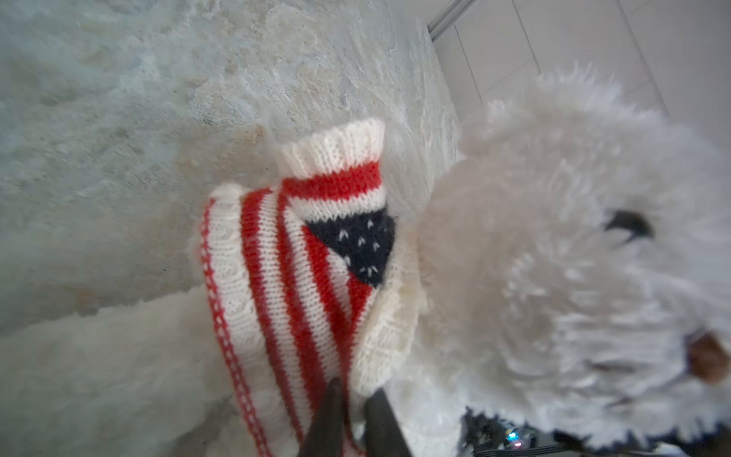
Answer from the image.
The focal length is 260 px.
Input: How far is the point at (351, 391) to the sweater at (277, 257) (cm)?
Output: Best guess: 4.9 cm.
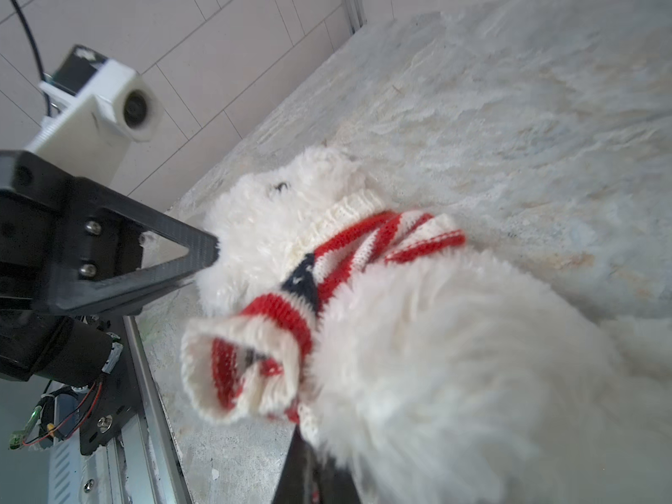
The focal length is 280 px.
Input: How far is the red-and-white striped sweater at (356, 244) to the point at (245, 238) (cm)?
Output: Best guess: 6.2 cm.
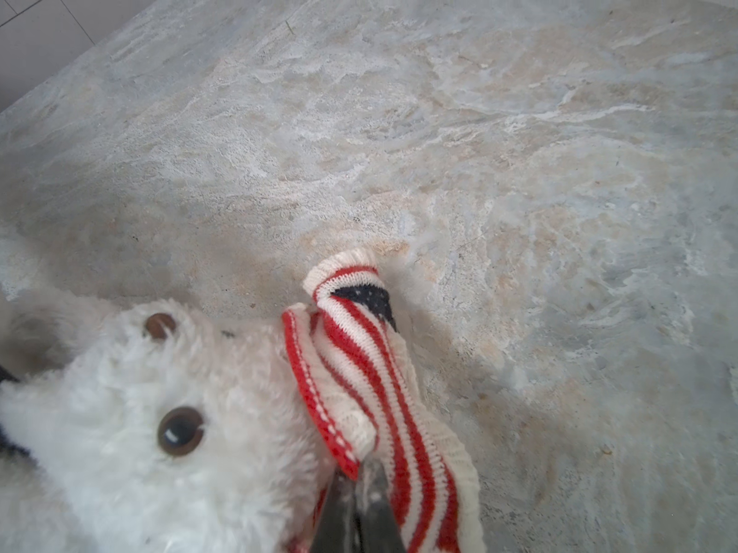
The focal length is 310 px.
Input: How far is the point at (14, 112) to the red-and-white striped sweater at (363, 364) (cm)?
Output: Best guess: 61.0 cm.
